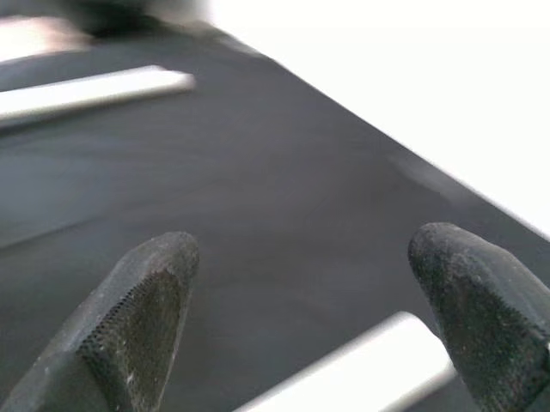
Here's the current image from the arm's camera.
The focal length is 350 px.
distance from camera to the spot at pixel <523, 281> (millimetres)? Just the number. 67
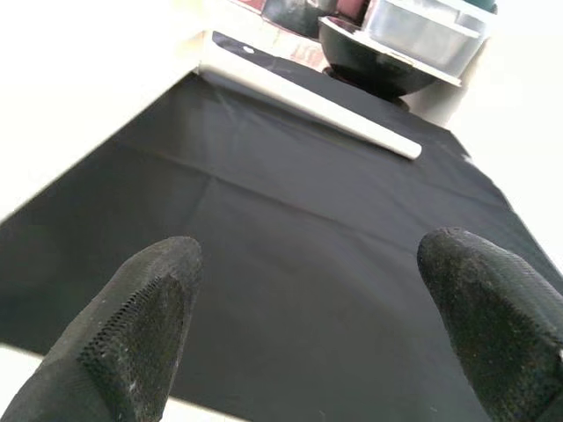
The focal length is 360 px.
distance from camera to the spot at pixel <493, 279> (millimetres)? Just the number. 71
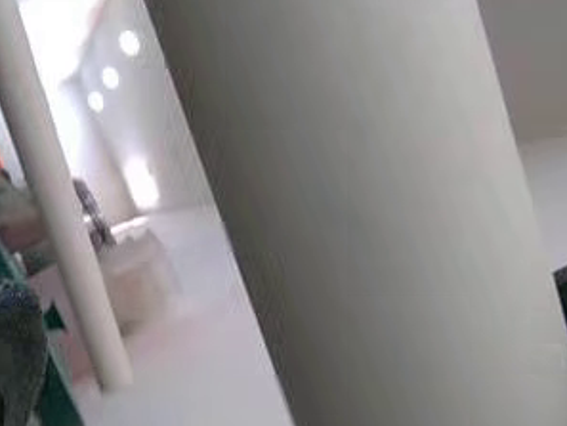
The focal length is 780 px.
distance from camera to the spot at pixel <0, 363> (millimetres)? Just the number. 83
